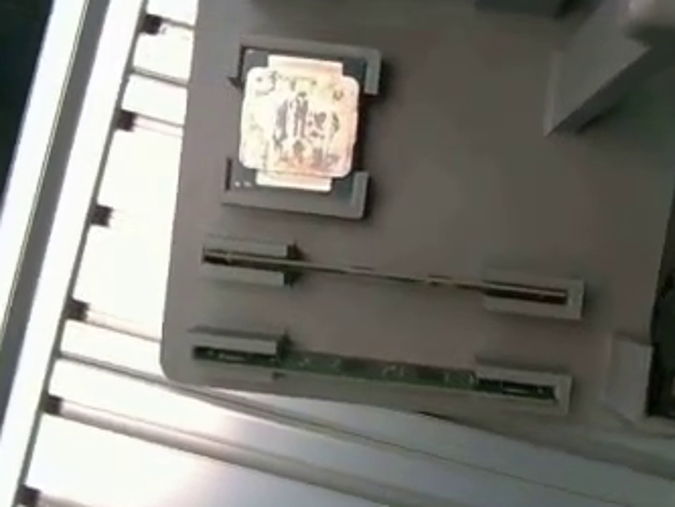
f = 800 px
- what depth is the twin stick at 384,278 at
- 12.2 in from the camera.
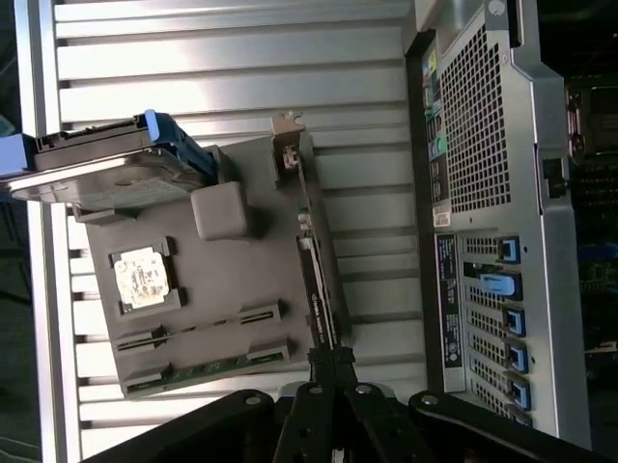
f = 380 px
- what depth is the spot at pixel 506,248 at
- 8.6 in from the camera.
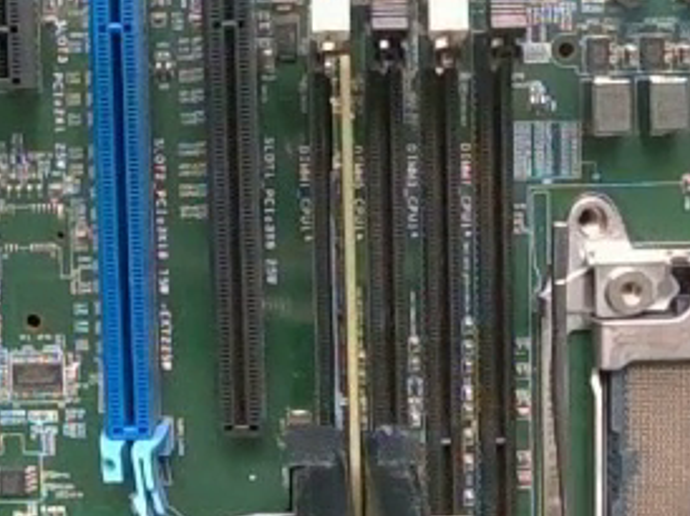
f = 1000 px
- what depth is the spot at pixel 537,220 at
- 7.5 in from the camera.
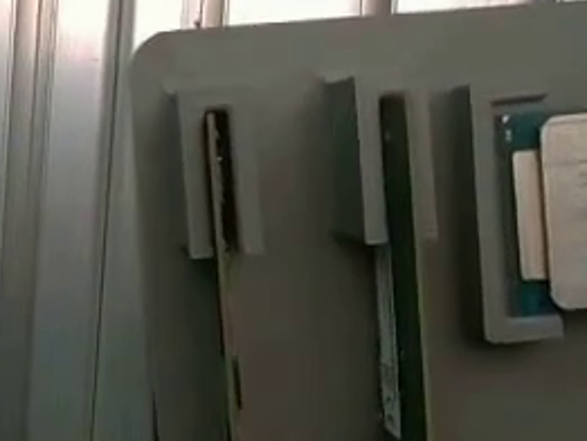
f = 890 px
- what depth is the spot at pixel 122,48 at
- 8.0 in from the camera.
